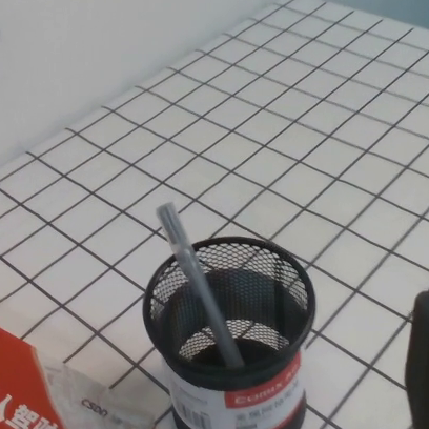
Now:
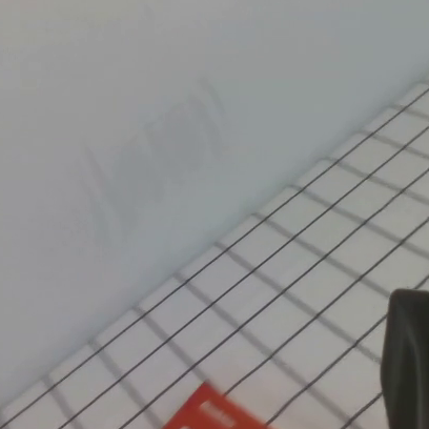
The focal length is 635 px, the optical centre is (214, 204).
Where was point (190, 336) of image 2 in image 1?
out of view
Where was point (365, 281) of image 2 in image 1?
[126, 215]
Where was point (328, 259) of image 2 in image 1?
[95, 196]
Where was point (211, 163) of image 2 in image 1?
out of view
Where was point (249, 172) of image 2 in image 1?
[24, 109]
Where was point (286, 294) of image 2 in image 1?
[51, 226]
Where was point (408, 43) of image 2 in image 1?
[184, 12]
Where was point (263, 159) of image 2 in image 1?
[39, 98]
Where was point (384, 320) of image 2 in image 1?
[139, 248]
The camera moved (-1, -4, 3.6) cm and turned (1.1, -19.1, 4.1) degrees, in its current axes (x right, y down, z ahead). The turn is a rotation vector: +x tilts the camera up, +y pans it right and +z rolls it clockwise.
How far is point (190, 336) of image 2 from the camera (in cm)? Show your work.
In image 1: out of view, so can't triangulate
Depth: about 50.5 cm
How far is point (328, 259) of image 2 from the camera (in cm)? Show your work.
In image 1: (95, 196)
Lens distortion: small
Corrected for the turn = (95, 196) rotated by (-1.1, 19.1, -4.1) degrees = (309, 209)
Shift in y = 209 - 259 = -50 px
Pixels from centre = 209 - 204 = 5 px
Depth = (focal length * move down - pixels from centre * move ahead) / shift = (635 * (-4) - 5 * 3.6) / (-50) = (-2540 - 18) / (-50) = -2558 / (-50) = 51.2 cm
